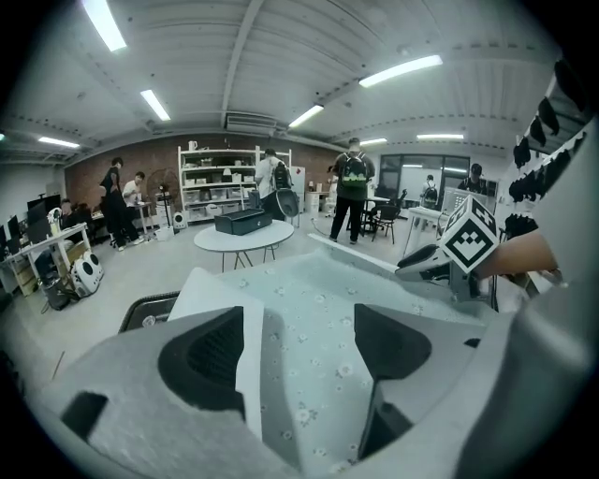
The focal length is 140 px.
Prompt: Say the depth of the surface at (191, 154). [m]
Response: approximately 2.72 m

Prompt: If I'm looking through this camera, how far away is the surface at (394, 247) (m)?
Response: approximately 2.22 m

Prompt: Work out how far the surface at (392, 243) is from the camera's viewpoint. [m]
Response: approximately 2.38 m

Prompt: Which is farther out, the surface at (288, 250) or the surface at (262, 215)?
Response: the surface at (288, 250)

Prompt: Estimate how far from the lens the surface at (185, 274) is. [m]
Response: approximately 1.33 m

Prompt: The surface at (247, 169) is how far from the camera (m)?
Response: approximately 3.63 m

Prompt: How far does the surface at (262, 215) sit from the surface at (185, 274) (m)?
Response: approximately 1.37 m

